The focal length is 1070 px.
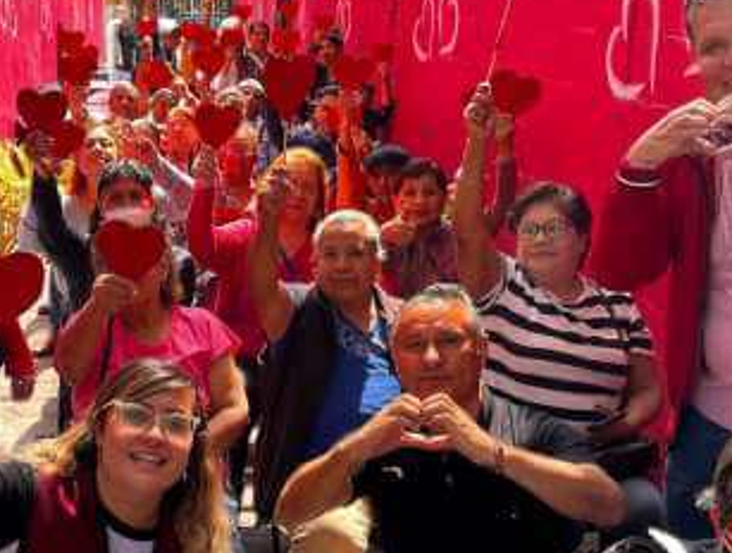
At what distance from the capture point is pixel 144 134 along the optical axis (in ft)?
17.7

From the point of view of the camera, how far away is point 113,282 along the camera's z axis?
8.77 feet

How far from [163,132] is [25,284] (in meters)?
4.36

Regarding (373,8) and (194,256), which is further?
(373,8)

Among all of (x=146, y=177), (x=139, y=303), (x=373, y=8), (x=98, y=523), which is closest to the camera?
(x=98, y=523)

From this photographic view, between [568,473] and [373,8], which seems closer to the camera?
[568,473]

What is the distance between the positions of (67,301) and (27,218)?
16.2 inches

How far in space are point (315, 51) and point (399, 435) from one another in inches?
365

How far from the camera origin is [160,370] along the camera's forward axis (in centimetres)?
229

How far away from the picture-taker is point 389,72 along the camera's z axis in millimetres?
9186

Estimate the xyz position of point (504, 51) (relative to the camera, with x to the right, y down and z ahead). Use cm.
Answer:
(77, -128, 625)

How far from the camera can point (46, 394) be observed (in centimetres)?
592

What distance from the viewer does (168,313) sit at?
10.6 feet

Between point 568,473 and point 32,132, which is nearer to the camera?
point 568,473

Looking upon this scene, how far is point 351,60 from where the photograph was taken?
20.2 ft

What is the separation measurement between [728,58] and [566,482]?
979mm

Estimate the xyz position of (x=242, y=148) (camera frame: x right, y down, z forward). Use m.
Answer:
(-0.64, -0.66, 5.48)

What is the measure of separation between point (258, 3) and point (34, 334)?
19461mm

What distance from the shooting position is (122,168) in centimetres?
381

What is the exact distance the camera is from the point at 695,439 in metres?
2.79

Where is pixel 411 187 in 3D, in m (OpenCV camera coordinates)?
(0.17, -0.34, 4.17)

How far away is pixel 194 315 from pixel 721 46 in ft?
5.55

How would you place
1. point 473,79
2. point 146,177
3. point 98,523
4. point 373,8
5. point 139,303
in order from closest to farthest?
point 98,523, point 139,303, point 146,177, point 473,79, point 373,8
